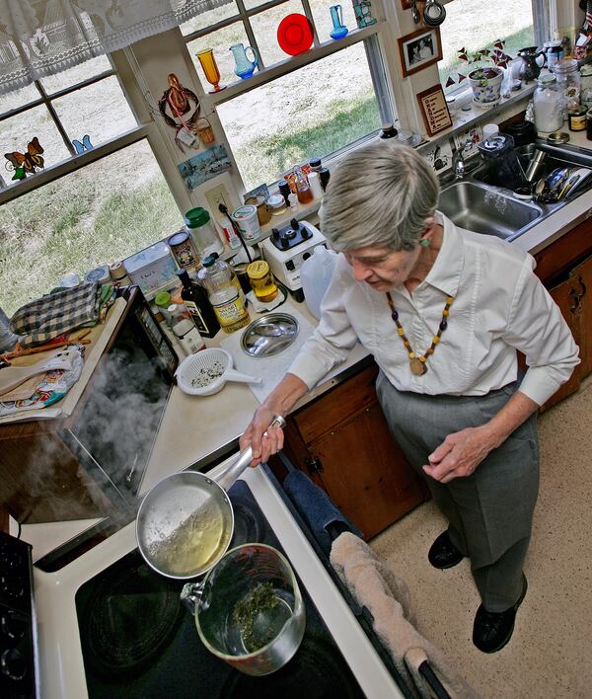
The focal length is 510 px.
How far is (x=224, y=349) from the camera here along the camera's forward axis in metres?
1.70

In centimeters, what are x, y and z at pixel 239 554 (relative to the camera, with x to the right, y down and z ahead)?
(-12, 42, 104)

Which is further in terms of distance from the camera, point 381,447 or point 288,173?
point 288,173

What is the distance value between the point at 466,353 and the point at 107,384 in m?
0.90

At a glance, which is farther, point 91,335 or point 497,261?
point 91,335

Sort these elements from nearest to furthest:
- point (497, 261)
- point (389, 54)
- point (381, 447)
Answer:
point (497, 261)
point (381, 447)
point (389, 54)

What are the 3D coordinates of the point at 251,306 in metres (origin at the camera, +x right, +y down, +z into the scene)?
(-0.17, -0.16, 1.88)

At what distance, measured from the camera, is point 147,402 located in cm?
151

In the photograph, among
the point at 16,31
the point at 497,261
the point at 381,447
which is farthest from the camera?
the point at 381,447

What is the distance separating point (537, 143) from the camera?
7.05 feet

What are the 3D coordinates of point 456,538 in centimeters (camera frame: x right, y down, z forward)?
(56, 66, 179)

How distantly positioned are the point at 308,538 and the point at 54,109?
1.56 metres

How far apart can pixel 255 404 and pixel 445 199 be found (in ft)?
4.17

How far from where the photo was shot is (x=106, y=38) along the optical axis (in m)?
1.42

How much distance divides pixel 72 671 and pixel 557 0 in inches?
119

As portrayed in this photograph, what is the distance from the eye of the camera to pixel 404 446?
1467 mm

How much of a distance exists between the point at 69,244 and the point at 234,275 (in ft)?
1.97

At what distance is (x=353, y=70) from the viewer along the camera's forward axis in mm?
2100

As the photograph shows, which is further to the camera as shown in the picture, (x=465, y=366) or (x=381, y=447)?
(x=381, y=447)

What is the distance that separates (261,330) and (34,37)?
1041mm

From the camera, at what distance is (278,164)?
2121 mm

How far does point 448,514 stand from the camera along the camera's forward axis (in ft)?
5.35

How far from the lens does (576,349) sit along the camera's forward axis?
1.19 metres
